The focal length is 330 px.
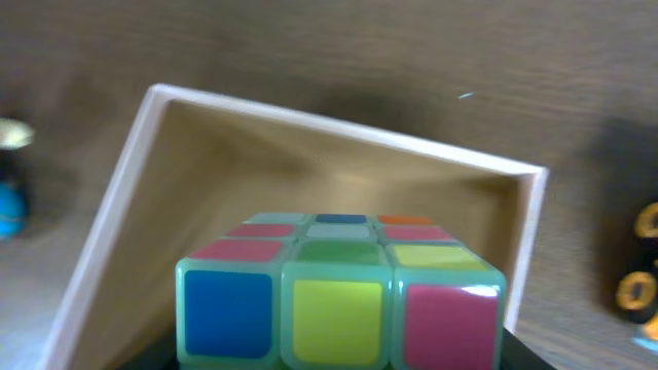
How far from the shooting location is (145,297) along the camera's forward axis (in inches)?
7.66

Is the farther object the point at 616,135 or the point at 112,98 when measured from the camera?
the point at 112,98

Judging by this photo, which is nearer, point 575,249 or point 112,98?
point 575,249

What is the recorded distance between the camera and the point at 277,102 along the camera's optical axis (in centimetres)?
27.6

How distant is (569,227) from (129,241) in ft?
0.868

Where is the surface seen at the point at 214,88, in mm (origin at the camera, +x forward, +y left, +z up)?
(291, 98, 83)

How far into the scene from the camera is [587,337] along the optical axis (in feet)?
0.653

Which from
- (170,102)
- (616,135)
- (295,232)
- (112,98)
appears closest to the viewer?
(295,232)

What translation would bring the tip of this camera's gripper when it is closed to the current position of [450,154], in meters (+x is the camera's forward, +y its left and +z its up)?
(0.047, -0.053, 0.047)

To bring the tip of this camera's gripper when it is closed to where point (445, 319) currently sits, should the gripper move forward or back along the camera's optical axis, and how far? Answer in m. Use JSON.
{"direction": "back", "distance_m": 0.041}

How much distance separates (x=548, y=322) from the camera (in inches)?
8.05

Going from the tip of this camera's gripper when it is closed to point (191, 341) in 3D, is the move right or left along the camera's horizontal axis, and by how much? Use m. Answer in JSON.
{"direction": "left", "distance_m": 0.023}

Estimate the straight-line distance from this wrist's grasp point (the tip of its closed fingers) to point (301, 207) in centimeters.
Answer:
15.8

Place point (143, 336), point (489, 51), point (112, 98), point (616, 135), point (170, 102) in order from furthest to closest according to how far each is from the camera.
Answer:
point (112, 98), point (489, 51), point (616, 135), point (143, 336), point (170, 102)

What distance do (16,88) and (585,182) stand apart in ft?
1.676

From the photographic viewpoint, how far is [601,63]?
23.2cm

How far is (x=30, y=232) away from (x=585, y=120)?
0.456m

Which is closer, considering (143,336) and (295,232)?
(295,232)

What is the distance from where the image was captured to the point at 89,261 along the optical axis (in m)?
0.164

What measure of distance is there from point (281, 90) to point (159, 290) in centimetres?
17.3

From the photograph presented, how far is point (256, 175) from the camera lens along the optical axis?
26.4cm

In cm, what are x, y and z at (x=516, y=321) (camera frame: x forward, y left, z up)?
(20.8, -12.0, -8.6)

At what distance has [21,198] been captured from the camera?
290mm

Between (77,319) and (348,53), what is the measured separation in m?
0.248

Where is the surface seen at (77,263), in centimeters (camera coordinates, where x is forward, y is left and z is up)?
(27.9, 21.0, -6.7)

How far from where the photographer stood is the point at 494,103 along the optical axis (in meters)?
0.241

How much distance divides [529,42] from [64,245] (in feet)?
1.350
